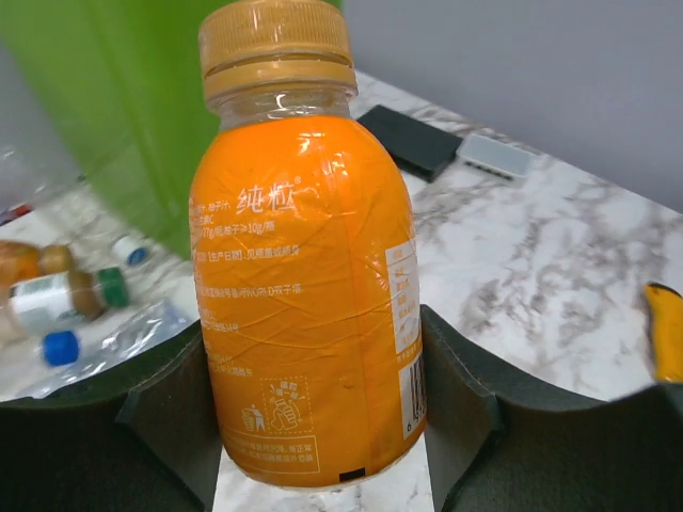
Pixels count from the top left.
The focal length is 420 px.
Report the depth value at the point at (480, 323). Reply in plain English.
I'd say 45 centimeters.
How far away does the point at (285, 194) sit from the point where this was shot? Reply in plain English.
9 centimeters, roughly.
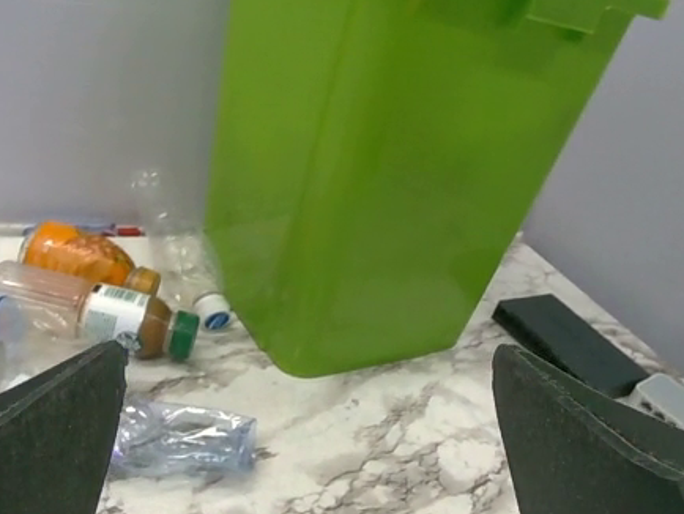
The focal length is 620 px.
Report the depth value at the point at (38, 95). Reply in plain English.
I'd say 60 centimeters.
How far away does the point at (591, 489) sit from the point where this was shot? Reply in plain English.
9 centimeters, roughly.
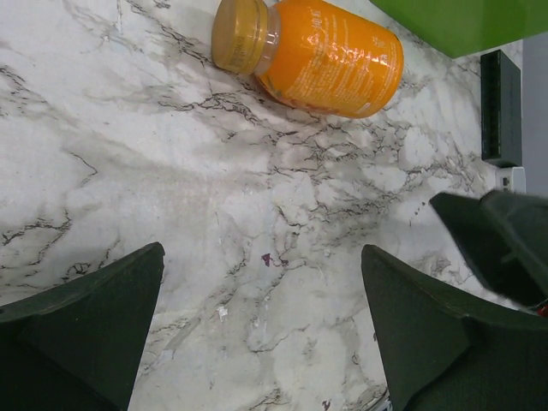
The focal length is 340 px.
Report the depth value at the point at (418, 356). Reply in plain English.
I'd say 9 centimeters.
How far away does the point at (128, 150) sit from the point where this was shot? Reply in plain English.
17 centimeters, roughly.
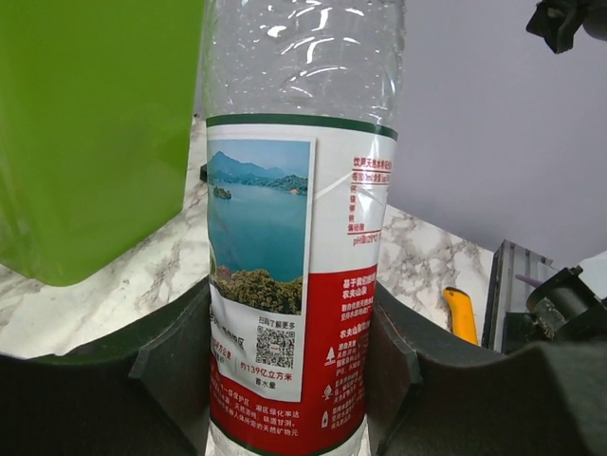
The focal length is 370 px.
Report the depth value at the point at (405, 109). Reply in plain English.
I'd say 68 centimeters.
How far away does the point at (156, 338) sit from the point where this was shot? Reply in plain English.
8 centimeters, roughly.
